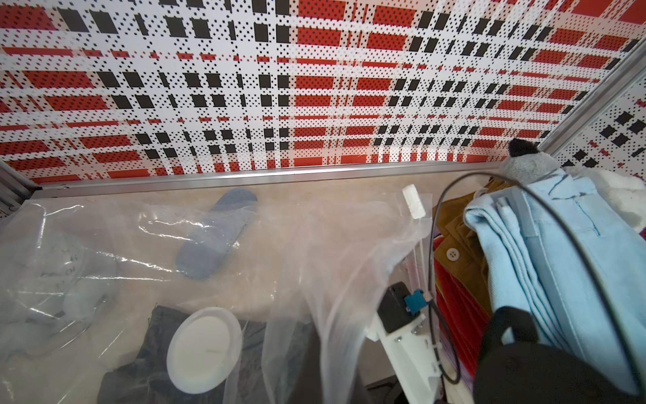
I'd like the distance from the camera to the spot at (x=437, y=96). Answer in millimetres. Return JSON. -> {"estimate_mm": 486}
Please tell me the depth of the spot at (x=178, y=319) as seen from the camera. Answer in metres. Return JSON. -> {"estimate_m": 0.301}
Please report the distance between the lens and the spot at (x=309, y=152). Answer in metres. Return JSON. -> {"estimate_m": 0.534}
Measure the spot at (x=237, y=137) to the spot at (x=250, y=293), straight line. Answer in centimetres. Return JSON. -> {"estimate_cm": 28.7}
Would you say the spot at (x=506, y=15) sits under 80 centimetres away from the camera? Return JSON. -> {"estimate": true}
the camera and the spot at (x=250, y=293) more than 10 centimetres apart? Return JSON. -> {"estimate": true}
